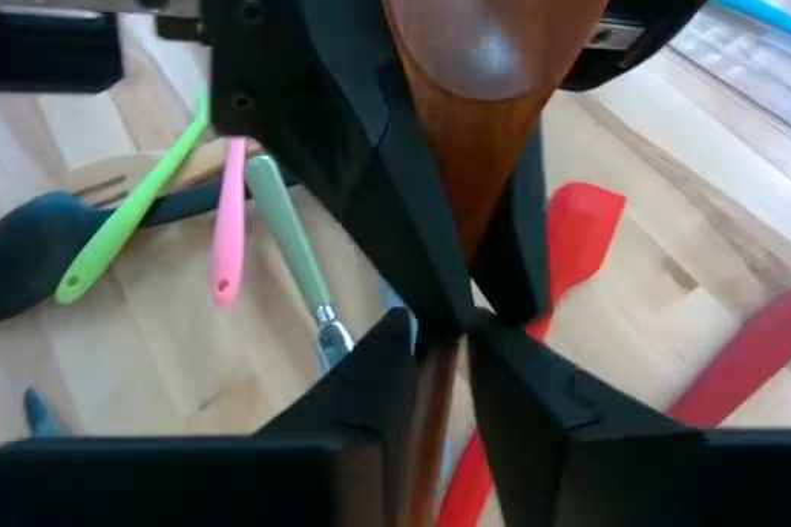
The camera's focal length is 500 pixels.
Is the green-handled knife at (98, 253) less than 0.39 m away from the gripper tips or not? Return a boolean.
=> true
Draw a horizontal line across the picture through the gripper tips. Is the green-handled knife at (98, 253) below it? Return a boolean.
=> False.
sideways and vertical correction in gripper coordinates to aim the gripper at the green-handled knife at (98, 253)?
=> Move the gripper 167 mm left and 37 mm down.
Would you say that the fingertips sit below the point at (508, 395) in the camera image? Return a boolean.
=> False.
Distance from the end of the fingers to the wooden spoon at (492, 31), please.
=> The gap is 61 mm.
